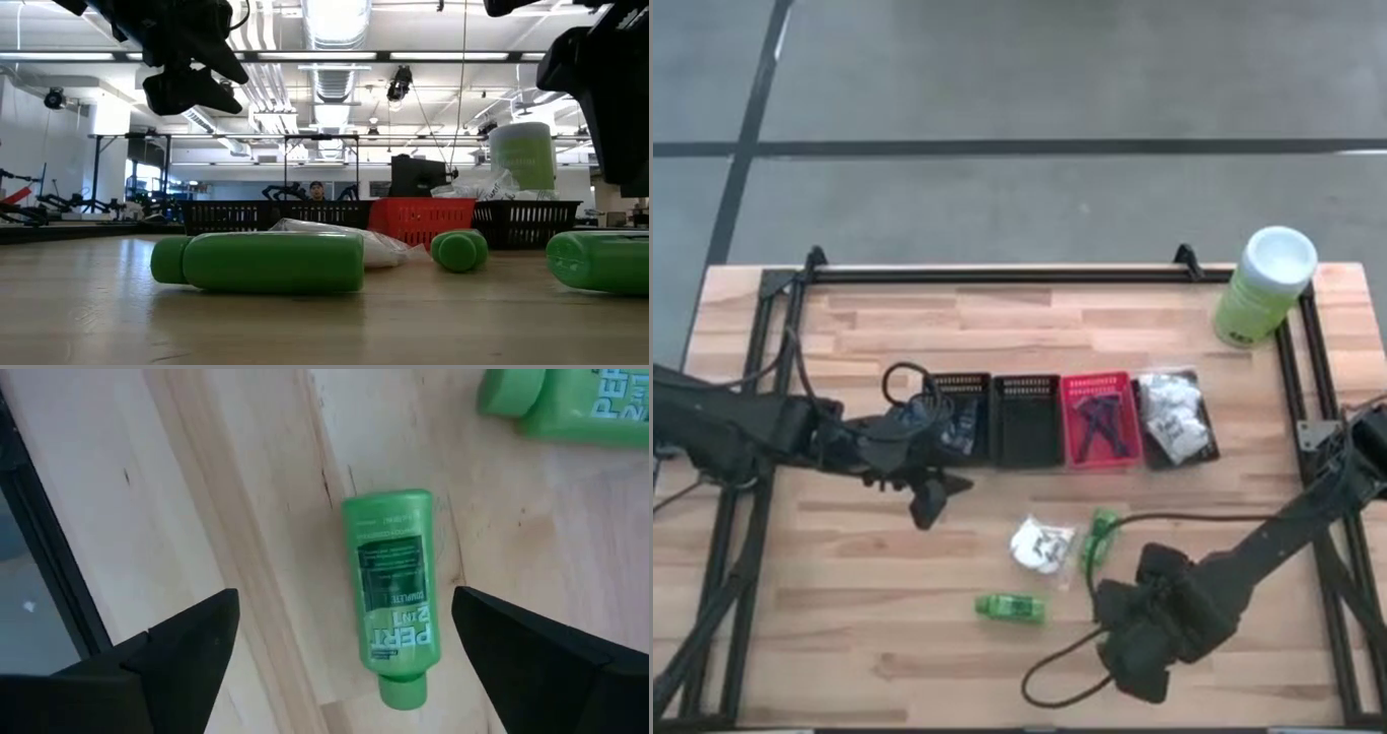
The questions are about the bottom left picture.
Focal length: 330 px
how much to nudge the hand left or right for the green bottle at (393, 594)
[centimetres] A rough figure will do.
2 centimetres to the right

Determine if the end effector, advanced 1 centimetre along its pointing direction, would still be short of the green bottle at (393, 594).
yes

